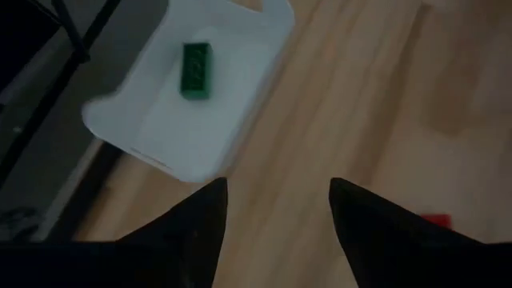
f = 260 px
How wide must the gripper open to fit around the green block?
0.033 m.
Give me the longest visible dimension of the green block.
0.068 m.
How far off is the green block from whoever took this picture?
0.296 m.
